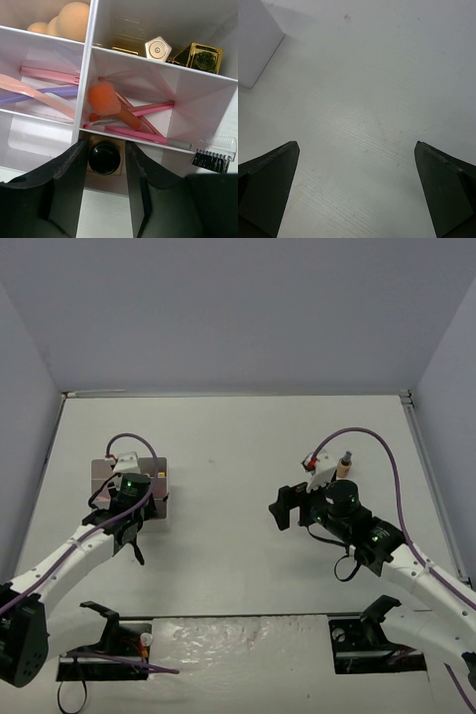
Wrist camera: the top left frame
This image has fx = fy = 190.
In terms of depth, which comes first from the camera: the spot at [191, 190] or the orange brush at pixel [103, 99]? spot at [191, 190]
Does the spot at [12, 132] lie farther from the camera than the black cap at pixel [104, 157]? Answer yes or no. yes
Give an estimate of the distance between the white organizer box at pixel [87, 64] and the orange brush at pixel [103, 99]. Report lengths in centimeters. 2.6
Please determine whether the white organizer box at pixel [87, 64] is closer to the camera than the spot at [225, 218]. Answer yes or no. no
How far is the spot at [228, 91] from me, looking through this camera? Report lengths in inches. 5.0
